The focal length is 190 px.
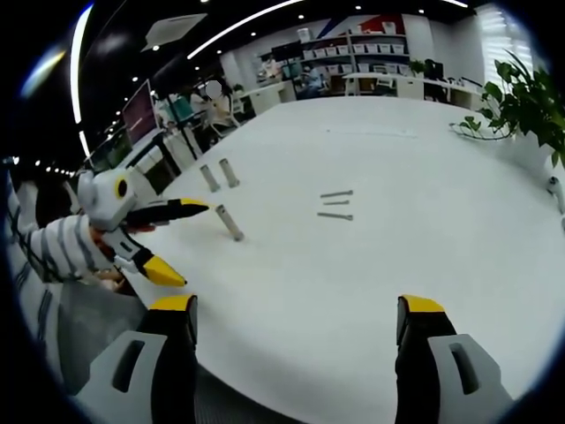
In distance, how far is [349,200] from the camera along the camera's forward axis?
27.8cm

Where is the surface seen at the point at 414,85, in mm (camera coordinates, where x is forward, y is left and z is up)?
(1685, -1700, 1806)

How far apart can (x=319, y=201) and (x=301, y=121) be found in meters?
0.47

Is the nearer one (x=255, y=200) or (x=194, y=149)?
(x=255, y=200)

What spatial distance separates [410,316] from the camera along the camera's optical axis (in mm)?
68

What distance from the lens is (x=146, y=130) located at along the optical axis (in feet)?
1.81

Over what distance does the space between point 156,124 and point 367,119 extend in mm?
774

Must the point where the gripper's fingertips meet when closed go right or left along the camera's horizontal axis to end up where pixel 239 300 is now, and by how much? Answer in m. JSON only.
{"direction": "left", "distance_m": 0.066}

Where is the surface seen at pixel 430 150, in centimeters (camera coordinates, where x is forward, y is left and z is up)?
(32.7, -32.2, 15.1)

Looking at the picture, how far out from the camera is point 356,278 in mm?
190

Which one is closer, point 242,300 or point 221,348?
point 221,348

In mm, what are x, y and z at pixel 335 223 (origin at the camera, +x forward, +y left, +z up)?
(253, -60, -11)

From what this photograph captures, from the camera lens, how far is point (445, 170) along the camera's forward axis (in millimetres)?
270

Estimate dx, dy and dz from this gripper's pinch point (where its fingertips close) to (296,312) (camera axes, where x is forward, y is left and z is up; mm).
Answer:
(54, -1, -40)

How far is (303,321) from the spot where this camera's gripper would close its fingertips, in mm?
65

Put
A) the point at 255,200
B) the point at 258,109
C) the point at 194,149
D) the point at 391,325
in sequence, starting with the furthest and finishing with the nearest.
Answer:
the point at 258,109, the point at 194,149, the point at 255,200, the point at 391,325

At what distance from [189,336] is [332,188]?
287 mm

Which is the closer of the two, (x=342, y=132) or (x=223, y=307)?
(x=223, y=307)

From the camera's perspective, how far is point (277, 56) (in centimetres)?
274.7

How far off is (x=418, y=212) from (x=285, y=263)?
20.0 cm

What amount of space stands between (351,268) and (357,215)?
0.275 ft

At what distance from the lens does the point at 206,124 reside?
1994mm

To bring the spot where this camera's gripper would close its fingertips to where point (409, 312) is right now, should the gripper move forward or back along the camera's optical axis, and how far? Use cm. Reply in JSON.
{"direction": "back", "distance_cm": 5.4}

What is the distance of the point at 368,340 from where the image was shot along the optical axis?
138 mm

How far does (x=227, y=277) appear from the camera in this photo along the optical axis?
0.758ft

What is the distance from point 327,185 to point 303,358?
26.5cm

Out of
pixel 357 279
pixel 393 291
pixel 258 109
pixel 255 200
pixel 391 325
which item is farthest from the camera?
pixel 258 109
